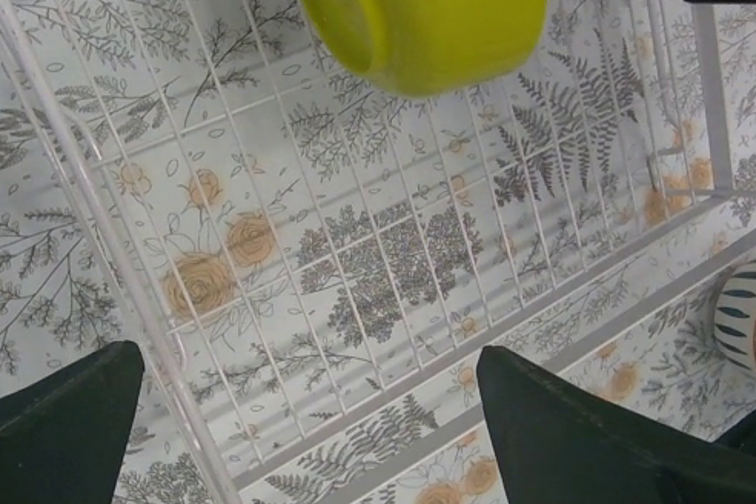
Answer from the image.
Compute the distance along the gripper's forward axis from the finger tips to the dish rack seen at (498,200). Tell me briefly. Around 8.7 inches forward.
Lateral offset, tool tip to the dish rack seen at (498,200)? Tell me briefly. My estimate is 4.9 inches right.
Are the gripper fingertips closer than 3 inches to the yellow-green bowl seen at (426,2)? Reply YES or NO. NO.
